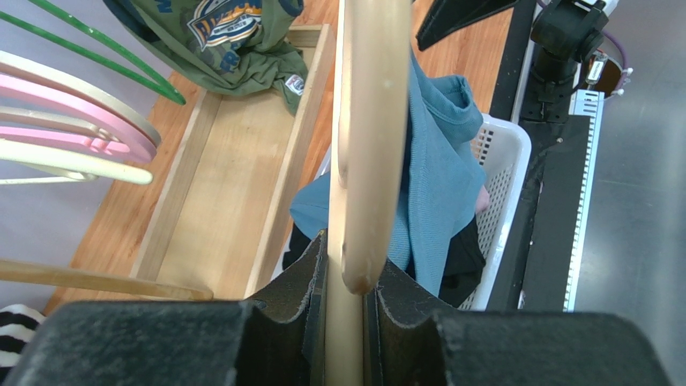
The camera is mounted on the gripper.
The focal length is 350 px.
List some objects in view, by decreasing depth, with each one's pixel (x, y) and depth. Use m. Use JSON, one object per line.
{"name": "wooden tray", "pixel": [219, 222], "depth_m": 0.637}
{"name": "dark green shirt", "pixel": [237, 47], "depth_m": 0.604}
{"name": "white plastic basket", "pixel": [502, 148], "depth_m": 0.494}
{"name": "black cloth garment", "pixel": [465, 262], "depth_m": 0.405}
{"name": "pink plastic hanger", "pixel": [133, 145], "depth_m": 0.223}

